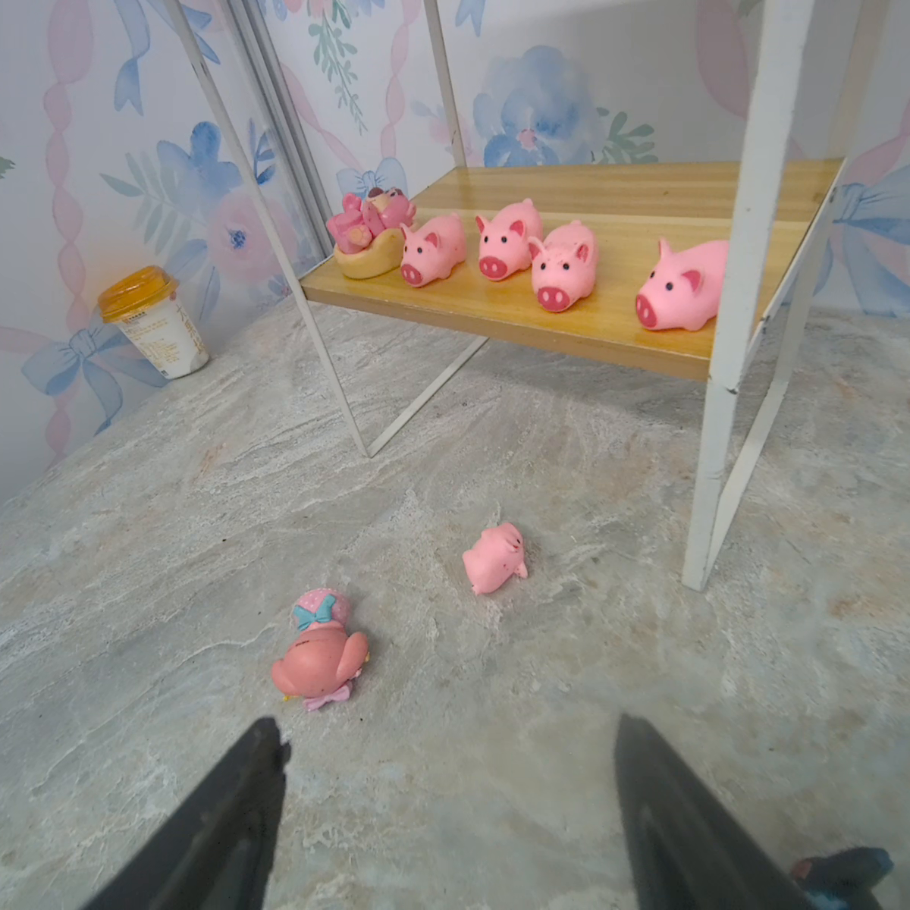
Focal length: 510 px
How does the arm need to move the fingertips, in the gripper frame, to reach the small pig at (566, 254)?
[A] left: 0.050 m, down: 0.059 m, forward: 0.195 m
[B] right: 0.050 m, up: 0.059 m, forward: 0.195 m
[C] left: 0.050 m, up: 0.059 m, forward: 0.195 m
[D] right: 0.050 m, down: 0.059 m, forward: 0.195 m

[B]

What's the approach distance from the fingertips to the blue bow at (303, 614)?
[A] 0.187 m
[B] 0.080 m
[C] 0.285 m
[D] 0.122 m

[A]

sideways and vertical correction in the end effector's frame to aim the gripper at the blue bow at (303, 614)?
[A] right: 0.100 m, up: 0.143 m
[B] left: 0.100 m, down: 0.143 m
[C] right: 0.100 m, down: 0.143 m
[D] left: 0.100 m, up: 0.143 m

[B]

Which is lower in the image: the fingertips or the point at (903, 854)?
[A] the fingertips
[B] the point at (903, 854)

[B]

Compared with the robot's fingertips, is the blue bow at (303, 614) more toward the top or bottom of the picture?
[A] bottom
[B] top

[B]

